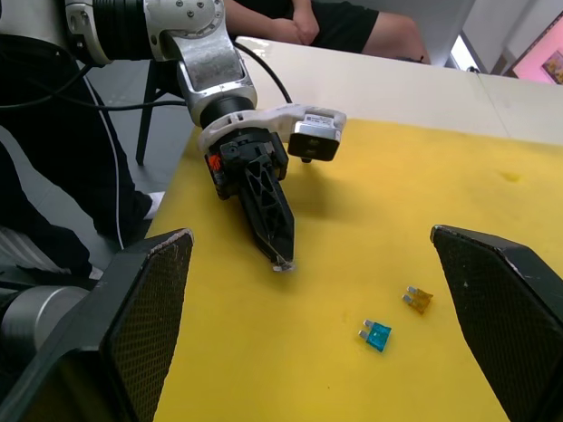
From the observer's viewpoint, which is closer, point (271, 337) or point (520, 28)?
point (271, 337)

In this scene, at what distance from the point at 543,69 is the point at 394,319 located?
1.054 meters

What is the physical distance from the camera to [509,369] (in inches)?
2.79

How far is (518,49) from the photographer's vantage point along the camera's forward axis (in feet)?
3.740

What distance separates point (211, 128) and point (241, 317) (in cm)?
14.1

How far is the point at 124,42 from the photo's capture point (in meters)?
0.294

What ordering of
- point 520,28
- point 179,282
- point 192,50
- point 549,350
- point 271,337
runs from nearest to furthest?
1. point 549,350
2. point 179,282
3. point 271,337
4. point 192,50
5. point 520,28

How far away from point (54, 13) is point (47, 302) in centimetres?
26.9

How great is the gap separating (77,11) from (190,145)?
0.139 meters

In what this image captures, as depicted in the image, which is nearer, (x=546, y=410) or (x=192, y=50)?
(x=546, y=410)

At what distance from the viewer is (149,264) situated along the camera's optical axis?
73 mm

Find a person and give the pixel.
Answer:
(345, 19)

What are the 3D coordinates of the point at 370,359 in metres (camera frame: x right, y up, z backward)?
(0.059, -0.099, -0.237)

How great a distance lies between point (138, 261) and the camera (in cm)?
7.3

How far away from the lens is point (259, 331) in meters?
0.242

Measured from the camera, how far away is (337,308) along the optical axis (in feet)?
0.849

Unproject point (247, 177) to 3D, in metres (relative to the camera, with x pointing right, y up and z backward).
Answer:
(-0.025, 0.024, -0.258)

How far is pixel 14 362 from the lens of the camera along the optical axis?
0.342 m
